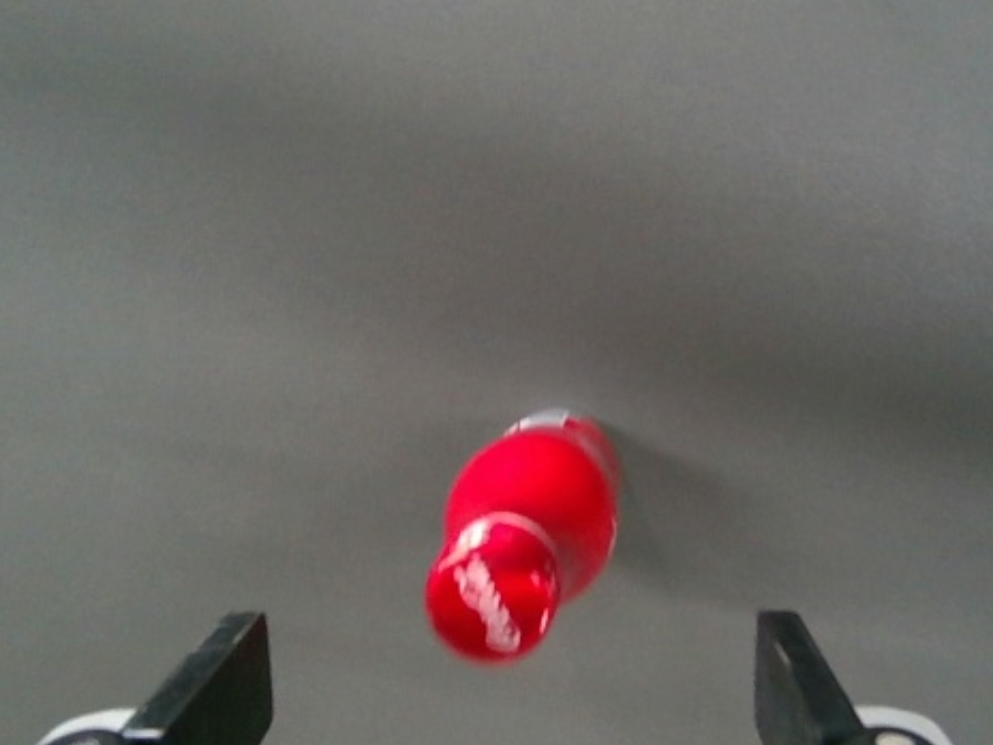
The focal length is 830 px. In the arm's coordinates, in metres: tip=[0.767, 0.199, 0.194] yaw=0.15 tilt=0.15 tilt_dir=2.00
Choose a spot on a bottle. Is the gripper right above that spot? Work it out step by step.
Bottle: pixel (533, 497)
Where the gripper would land: (514, 596)
Offset right in the picture ~ 0.002 m
Offset up in the picture ~ 0.014 m
Picture right, in the arm's axes = (cos(yaw), sin(yaw)) = (cos(0.15), sin(0.15)) = (0.989, 0.149)
Picture up, in the arm's axes = (-sin(yaw), cos(yaw)) = (-0.149, 0.989)
Move = offset right * picture right + offset up * picture up = 0.002 * (0.989, 0.149) + 0.014 * (-0.149, 0.989) = (0.000, 0.014) m
Target = tip + move = (0.767, 0.199) + (0.000, 0.014) = (0.767, 0.213) m
Distance to move = sqrt(0.000**2 + 0.014**2) = 0.014 m
Lined up (within 0.02 m)? 0.014 < 0.02, so yes
